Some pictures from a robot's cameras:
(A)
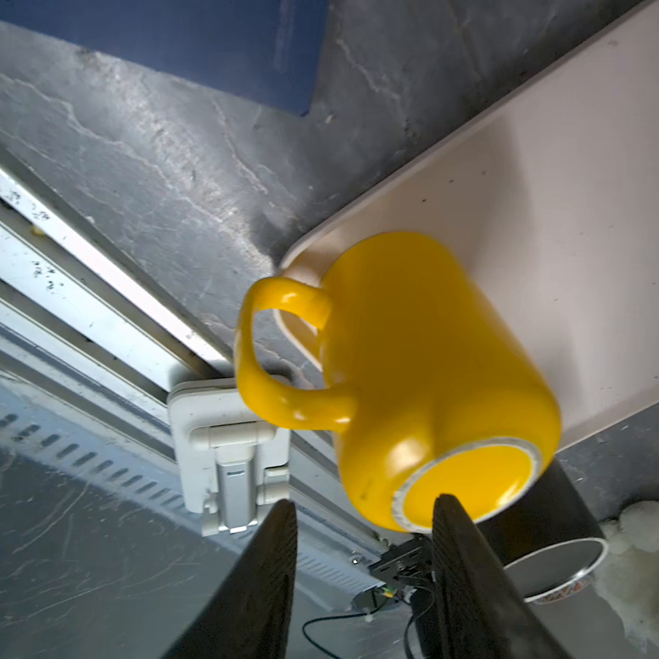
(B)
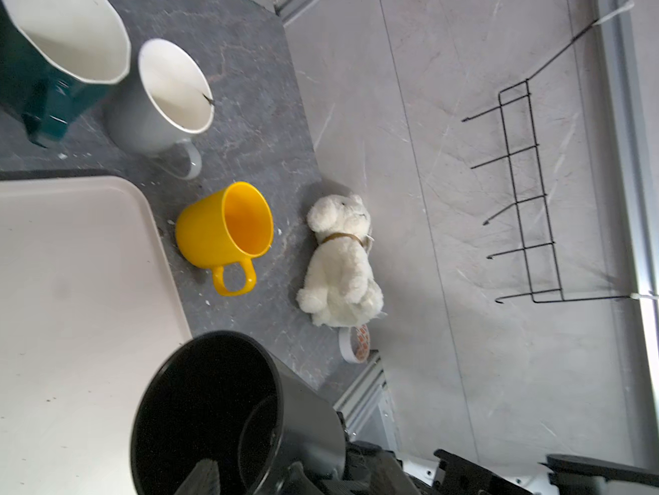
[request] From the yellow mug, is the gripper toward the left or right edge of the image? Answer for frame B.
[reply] right
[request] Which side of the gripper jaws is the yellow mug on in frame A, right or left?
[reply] right
